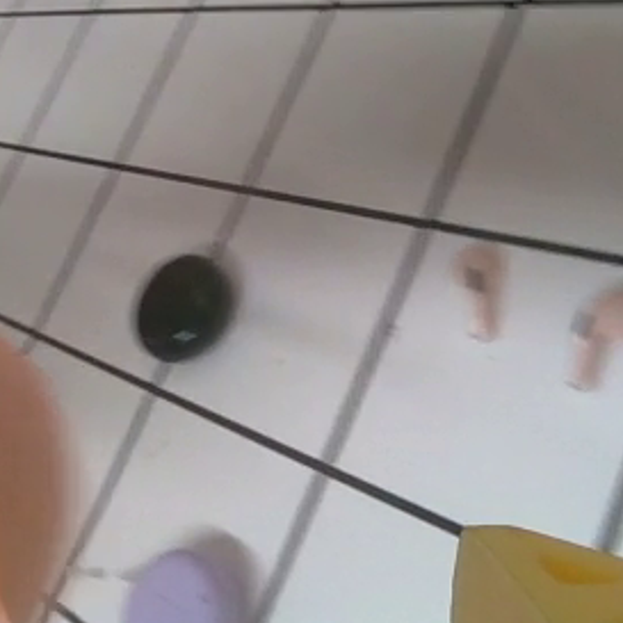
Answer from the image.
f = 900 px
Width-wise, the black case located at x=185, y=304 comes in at 4.6 cm.
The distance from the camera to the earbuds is 31.6 cm.
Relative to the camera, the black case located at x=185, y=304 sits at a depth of 38.7 cm.
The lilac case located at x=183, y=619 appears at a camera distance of 32.4 cm.
